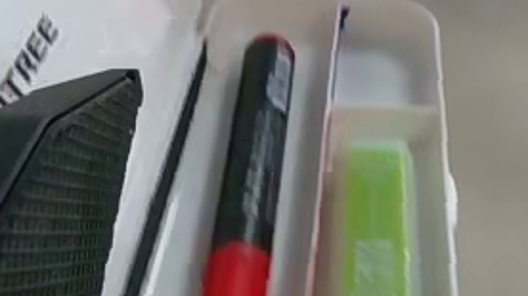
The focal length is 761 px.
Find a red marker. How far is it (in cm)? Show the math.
Pixel: (246, 207)
Opposite edges: (217, 206), (276, 215)
Span in the image = √((276 − 217)² + (215 − 206)²) = 60 px
Physical span ≈ 1.7 cm
Depth = focal length × physical span ÷ span in the image = 761 × 1.7 ÷ 60 = 21.6 cm
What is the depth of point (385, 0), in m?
0.299
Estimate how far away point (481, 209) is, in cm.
23.5
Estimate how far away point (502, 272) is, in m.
0.217
